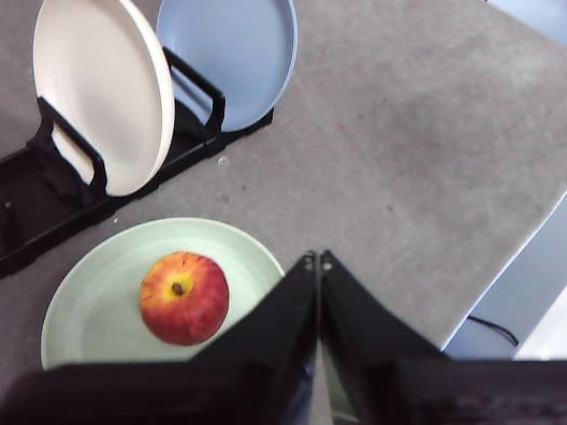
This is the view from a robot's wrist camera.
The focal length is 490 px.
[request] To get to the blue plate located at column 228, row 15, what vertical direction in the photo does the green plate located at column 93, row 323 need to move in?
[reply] up
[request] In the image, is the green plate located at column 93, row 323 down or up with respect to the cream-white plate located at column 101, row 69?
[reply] down
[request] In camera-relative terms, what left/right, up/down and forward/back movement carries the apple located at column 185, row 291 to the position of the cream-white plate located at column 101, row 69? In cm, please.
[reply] left by 10.9 cm, up by 19.0 cm, forward by 10.4 cm
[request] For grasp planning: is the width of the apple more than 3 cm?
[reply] yes
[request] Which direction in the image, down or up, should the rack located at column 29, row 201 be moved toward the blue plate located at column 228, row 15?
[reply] up
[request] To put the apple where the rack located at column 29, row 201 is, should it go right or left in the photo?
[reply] left
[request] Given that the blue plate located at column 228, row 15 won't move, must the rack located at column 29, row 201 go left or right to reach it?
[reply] right
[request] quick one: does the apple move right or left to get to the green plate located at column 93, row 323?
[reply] left
